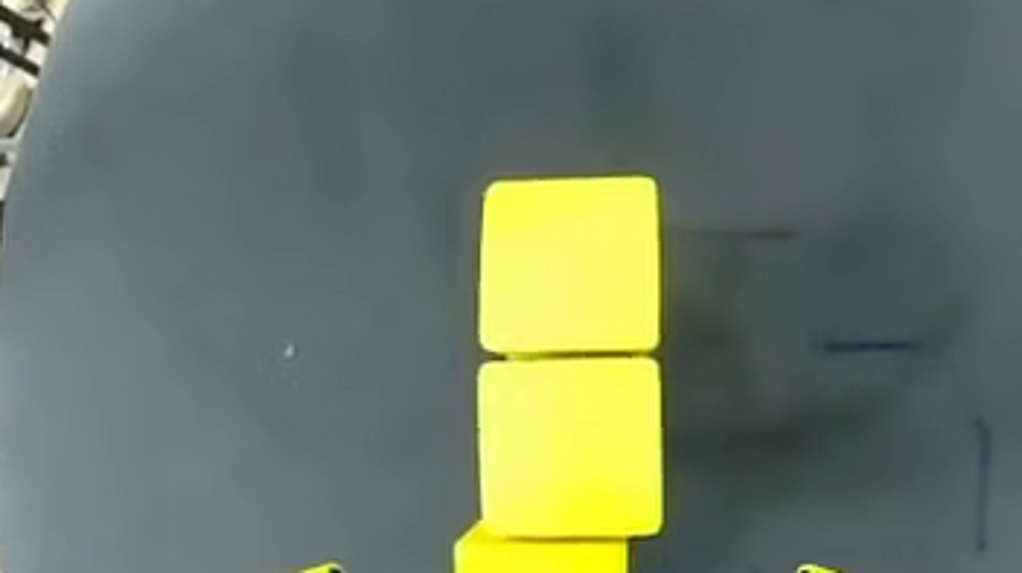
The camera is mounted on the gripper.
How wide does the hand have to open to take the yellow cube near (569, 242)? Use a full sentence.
A gripper closing on the yellow cube near (569, 242) needs an opening of about 3.0 cm.
